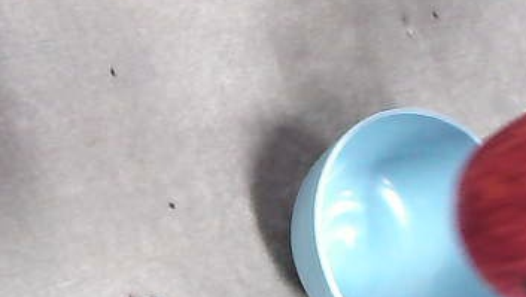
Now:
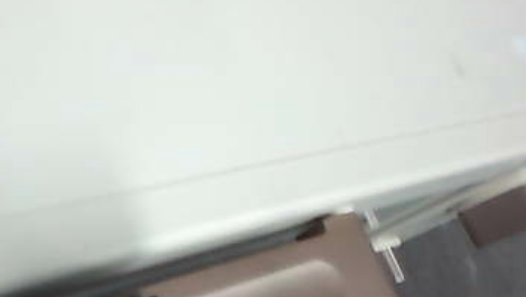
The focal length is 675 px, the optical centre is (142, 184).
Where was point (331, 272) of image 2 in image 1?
out of view
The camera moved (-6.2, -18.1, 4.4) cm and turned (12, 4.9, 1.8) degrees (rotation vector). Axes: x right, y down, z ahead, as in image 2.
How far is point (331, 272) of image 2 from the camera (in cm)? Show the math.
Same point in image 1: out of view, so can't triangulate
Depth ~ 16.2 cm
